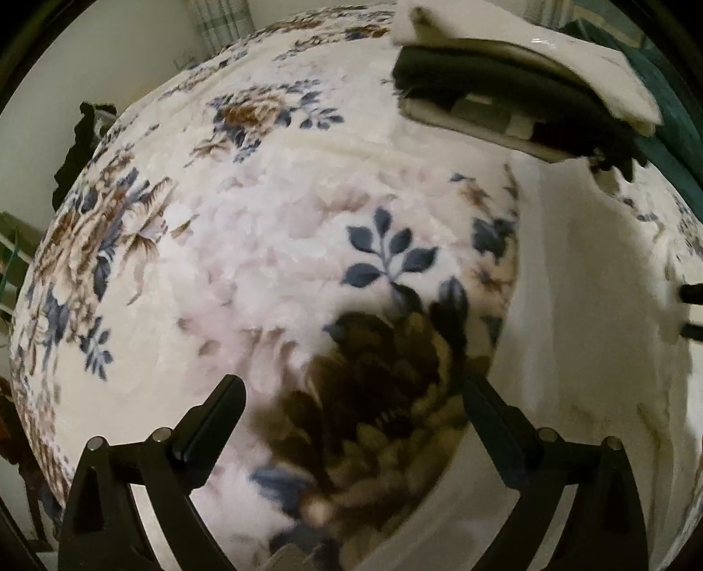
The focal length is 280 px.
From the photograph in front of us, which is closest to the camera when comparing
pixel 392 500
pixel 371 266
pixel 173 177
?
pixel 392 500

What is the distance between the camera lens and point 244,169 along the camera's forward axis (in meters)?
0.218

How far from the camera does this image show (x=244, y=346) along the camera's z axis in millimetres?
154

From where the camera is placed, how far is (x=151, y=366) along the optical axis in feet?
0.494

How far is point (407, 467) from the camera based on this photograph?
12.2 cm

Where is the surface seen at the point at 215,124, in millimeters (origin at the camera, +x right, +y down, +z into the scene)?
(-165, -198, 263)

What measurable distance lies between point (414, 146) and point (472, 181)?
0.198 ft

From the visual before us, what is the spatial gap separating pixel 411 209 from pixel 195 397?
0.190 meters

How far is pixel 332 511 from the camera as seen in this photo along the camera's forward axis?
0.369 ft

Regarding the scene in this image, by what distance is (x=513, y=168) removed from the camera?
0.204 meters

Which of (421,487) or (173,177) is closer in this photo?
(421,487)

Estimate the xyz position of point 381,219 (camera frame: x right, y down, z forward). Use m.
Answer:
(0.020, -0.045, 0.180)

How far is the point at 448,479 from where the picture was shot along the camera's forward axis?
0.117 meters

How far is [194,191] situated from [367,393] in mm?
226

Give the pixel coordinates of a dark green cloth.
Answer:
(676,125)

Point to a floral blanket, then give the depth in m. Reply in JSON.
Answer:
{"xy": [262, 245], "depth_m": 0.182}

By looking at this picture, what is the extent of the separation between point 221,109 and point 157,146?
0.327ft

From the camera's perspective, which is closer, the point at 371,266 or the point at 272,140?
the point at 371,266

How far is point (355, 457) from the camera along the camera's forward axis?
0.127 metres
